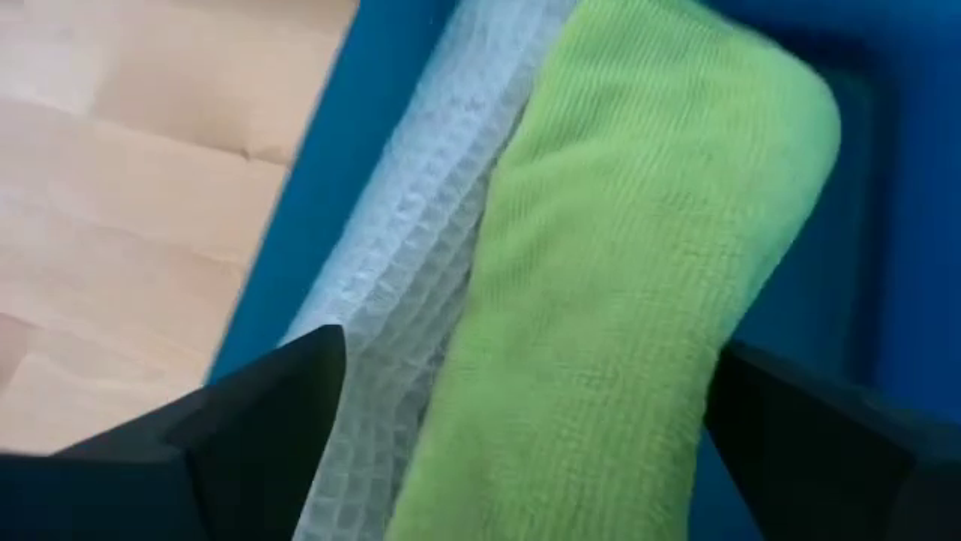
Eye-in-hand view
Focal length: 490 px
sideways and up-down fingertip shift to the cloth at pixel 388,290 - 3 cm left, then 1 cm up
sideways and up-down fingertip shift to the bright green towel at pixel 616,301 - 2 cm right, then 1 cm up
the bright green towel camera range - 10 cm
